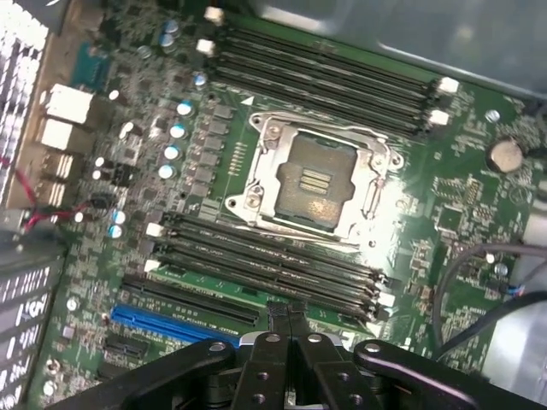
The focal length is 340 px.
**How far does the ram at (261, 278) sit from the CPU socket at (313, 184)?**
6.9 cm

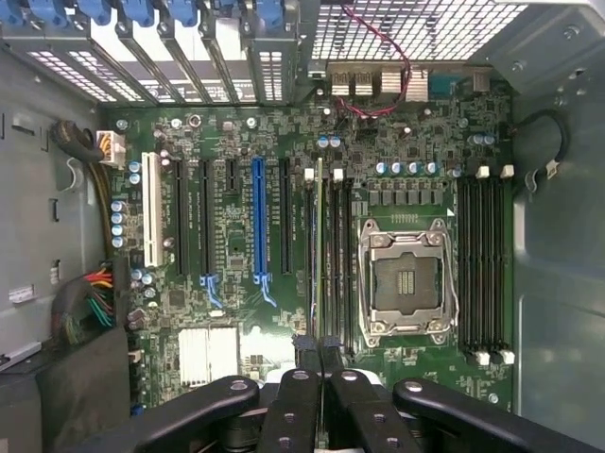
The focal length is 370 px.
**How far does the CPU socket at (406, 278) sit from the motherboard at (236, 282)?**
13.5 cm

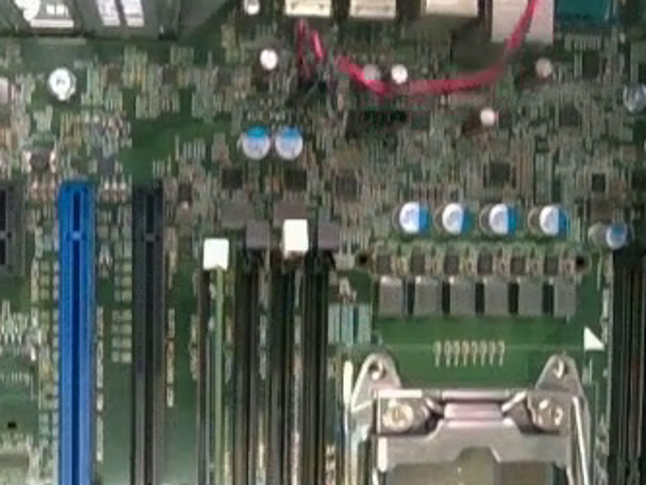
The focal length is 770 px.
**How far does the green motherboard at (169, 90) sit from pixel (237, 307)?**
6.7 cm

